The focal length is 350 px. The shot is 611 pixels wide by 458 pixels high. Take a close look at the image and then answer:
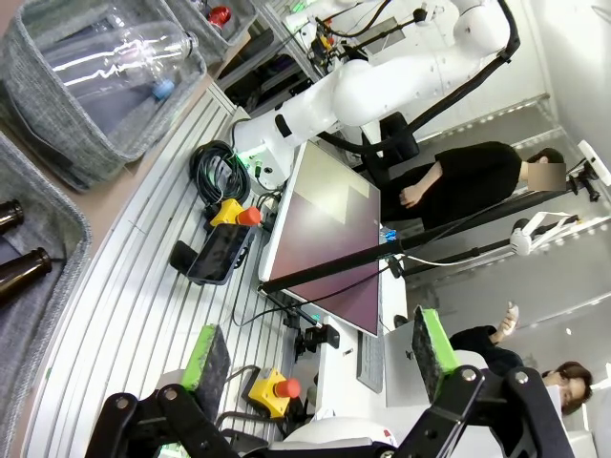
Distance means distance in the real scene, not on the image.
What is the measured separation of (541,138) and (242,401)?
3497 millimetres

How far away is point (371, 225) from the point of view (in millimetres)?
1127

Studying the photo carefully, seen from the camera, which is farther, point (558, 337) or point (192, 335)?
point (558, 337)

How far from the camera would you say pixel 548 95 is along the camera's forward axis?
108.85 inches

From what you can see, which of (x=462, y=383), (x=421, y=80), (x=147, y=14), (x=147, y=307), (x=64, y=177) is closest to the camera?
(x=462, y=383)

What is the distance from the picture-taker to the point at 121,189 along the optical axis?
394 millimetres

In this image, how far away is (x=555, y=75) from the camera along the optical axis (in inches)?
96.78

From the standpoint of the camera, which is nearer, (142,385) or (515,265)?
(142,385)

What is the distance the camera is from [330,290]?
857 mm

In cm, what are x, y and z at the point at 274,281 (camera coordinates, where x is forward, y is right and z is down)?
(64.1, -6.0, 8.9)

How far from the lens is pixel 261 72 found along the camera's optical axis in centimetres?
224.7

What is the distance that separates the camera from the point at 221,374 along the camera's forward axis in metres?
0.124

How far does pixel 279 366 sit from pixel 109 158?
0.611m

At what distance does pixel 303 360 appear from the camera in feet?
2.643

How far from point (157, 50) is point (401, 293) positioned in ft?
3.997

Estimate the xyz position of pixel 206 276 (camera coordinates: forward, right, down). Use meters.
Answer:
(0.552, -0.165, 0.069)

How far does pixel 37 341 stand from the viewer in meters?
0.198

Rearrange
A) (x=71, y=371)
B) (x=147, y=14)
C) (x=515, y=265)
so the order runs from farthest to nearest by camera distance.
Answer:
1. (x=515, y=265)
2. (x=147, y=14)
3. (x=71, y=371)

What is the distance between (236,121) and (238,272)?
43.5 centimetres

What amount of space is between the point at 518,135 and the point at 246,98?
2.673 metres

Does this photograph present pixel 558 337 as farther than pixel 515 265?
No

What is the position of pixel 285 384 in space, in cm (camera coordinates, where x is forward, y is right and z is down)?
(62.7, -4.0, 29.0)

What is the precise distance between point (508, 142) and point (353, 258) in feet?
10.741
